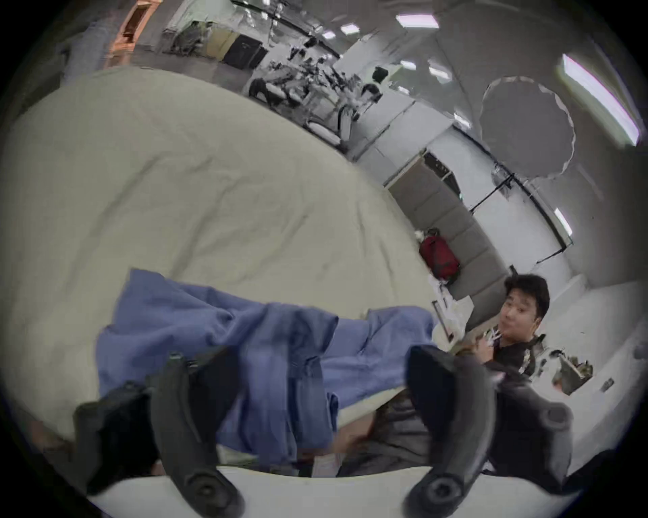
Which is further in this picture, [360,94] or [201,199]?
[360,94]

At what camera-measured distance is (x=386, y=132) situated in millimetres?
2802

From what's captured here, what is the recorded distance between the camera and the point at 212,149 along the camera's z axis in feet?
0.946

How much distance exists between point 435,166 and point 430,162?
0.199m

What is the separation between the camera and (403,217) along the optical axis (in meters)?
1.079

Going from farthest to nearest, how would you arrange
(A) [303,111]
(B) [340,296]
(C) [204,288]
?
(A) [303,111] → (B) [340,296] → (C) [204,288]

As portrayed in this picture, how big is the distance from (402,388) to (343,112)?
2.803m

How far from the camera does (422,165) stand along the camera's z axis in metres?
1.156

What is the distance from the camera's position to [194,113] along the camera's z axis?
315 millimetres

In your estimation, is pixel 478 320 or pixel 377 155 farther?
pixel 377 155

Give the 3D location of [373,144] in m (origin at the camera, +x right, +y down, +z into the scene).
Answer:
(0.888, -2.091, 3.011)

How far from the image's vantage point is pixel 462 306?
77.8 cm

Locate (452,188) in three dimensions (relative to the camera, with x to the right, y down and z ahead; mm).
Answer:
(3070, -1712, 3715)

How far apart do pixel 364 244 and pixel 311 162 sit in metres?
0.336

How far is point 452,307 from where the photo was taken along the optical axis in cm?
75.5

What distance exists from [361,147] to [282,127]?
315.4 cm

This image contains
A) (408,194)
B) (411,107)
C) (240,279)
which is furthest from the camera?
(411,107)

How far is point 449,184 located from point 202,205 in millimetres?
4859

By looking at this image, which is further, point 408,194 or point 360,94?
point 360,94

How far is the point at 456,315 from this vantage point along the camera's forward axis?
0.731 metres

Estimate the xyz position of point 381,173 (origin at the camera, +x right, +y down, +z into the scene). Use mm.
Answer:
(915, -1375, 2780)

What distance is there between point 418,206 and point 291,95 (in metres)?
4.244

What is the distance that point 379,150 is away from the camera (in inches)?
113.46
